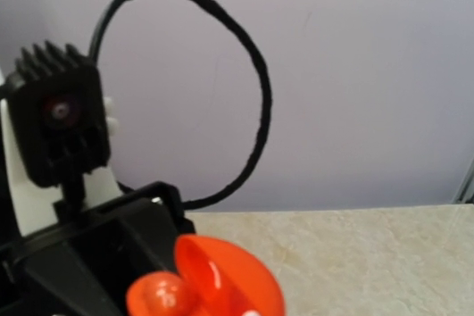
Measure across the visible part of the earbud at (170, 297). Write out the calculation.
Physical size ≈ 1.4 cm
Edge pixels: (147, 306), (193, 290)
Size in pixels = √((193 − 147)² + (306 − 290)²) = 49 px
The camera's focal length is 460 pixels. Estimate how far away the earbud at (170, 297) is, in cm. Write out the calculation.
Depth = focal length × physical size / size in pixels = 460 × 1.4 / 49 = 13.1 cm
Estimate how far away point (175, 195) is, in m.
0.224
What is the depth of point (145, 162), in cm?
69.4
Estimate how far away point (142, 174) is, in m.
0.705
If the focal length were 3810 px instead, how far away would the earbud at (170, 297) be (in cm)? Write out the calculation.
Depth = focal length × physical size / size in pixels = 3810 × 1.4 / 49 = 108.9 cm
